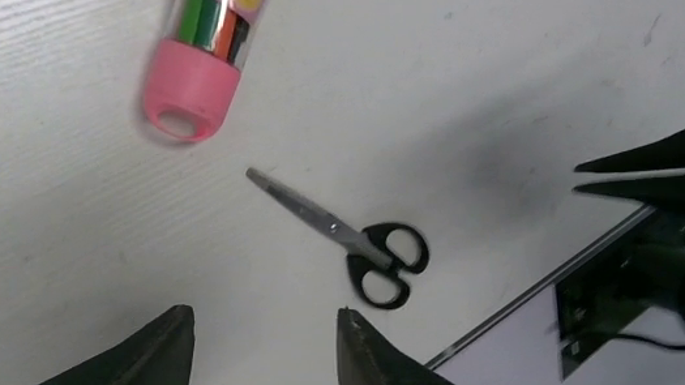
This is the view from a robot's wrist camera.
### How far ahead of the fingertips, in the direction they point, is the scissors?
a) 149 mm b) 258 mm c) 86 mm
a)

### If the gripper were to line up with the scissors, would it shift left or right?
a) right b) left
a)

